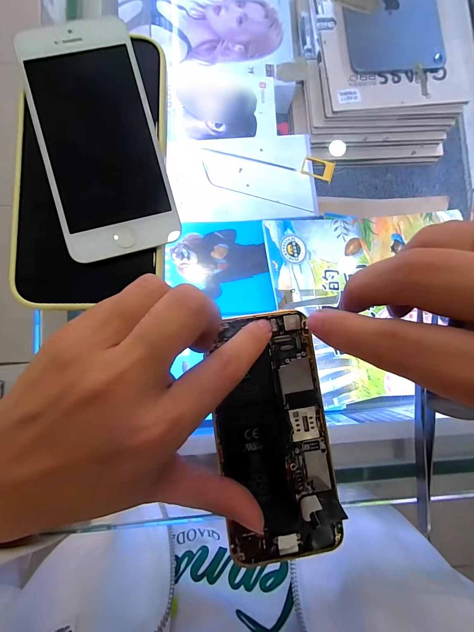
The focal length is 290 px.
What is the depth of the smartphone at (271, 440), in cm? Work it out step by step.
Edges: (257, 315), (291, 558)
Actual size parallel to the image plane ≈ 12.9 cm
Size in pixels = √((291 - 257)² + (558 - 315)²) = 245 px
Depth = focal length · actual size / size in pixels = 290 · 12.9 / 245 = 15.3 cm
